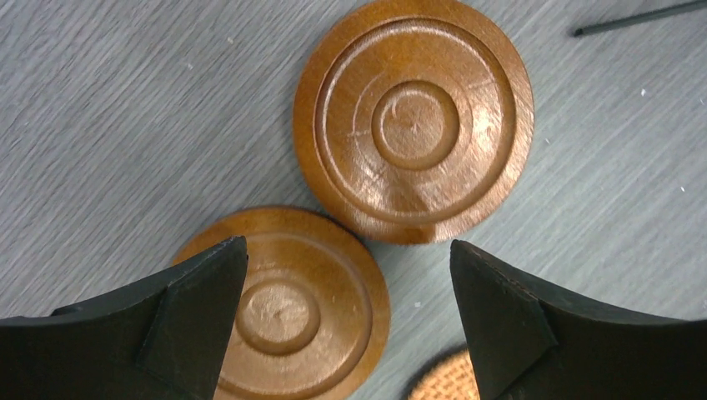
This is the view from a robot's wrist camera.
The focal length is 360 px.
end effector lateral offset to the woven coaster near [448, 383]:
5cm right
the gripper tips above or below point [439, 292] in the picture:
above
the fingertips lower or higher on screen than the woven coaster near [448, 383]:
higher
